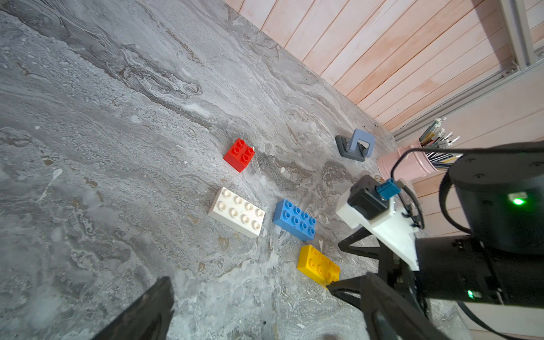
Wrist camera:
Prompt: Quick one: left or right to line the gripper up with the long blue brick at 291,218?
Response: right

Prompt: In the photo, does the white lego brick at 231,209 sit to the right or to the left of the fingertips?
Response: left

